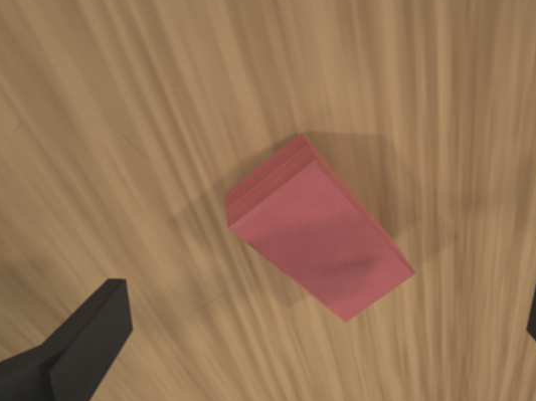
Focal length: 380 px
Operator: Which is closest to the pincers, point (197, 323) or the block?
Robot: the block
